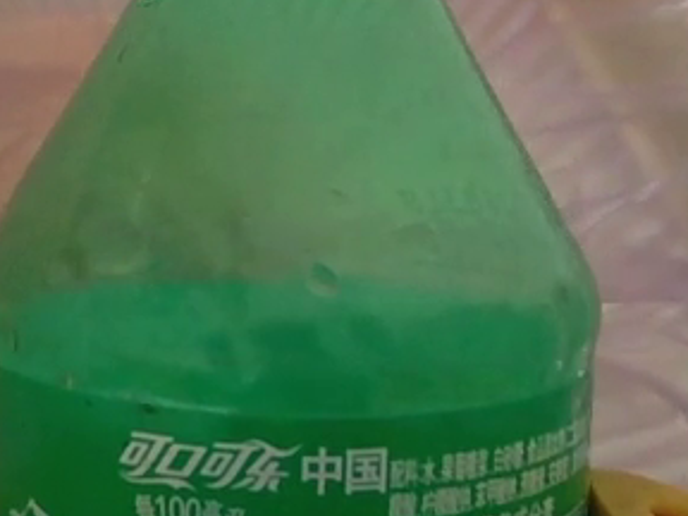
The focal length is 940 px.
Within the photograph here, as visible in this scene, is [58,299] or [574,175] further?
[574,175]

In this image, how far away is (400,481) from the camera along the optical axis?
0.224 ft

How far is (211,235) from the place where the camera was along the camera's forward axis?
0.227ft

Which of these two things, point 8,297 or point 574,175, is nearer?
point 8,297

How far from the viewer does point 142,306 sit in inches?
2.70

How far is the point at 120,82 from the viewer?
0.078 m

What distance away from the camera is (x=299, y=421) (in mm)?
66

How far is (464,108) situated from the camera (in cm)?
8.0

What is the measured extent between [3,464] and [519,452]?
0.131 feet

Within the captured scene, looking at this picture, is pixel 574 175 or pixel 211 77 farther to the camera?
pixel 574 175

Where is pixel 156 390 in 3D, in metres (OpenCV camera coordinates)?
(-0.013, 0.009, 0.067)

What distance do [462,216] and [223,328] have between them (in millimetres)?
21

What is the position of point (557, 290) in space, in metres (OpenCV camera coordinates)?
(0.017, 0.002, 0.079)

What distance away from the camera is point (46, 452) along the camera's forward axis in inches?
2.75

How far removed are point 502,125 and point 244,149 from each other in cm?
2.6

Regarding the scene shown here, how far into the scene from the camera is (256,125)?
7.2 centimetres

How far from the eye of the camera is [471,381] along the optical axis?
71 mm

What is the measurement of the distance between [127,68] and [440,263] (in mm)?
31

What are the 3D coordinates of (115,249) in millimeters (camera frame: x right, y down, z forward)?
(-17, -1, 70)
